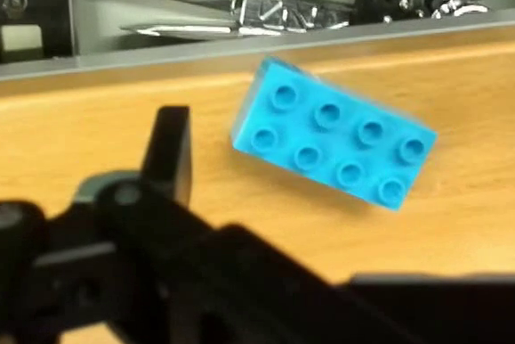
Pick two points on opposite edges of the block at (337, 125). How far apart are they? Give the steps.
Actual size ≈ 3.3 cm
Endpoints: (314, 181), (351, 94)
Apparent size = √((351 − 314)² + (181 − 94)²) = 95 px
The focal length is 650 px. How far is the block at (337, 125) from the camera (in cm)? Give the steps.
Depth = focal length × actual size ÷ apparent size = 650 × 3.3 ÷ 95 = 22.6 cm
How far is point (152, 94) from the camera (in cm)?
23.6
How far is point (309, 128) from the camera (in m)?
0.222
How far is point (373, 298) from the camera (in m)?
0.092
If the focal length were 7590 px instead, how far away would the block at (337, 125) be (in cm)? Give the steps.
Depth = focal length × actual size ÷ apparent size = 7590 × 3.3 ÷ 95 = 263.7 cm
